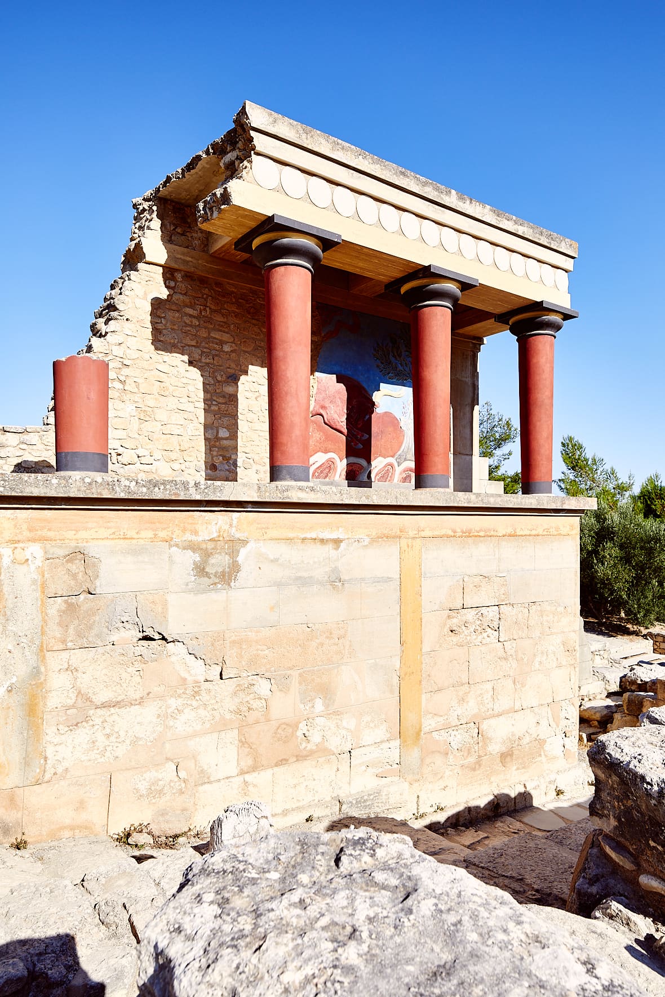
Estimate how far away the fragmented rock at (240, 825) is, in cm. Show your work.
Opposite edges: (210, 832), (270, 815)
Real size ≈ 28.2 cm
Apparent size = √((270 - 210)² + (832 - 815)²) = 62 px
Focal length ≈ 620 px
Depth = focal length × real size / apparent size = 620 × 28.2 / 62 = 282.0 cm
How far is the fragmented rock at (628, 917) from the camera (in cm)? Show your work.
Opposite edges: (597, 905), (664, 934)
Real size ≈ 31.2 cm
Apparent size = √((664 - 597)² + (934 - 905)²) = 73 px
Depth = focal length × real size / apparent size = 620 × 31.2 / 73 = 265.0 cm
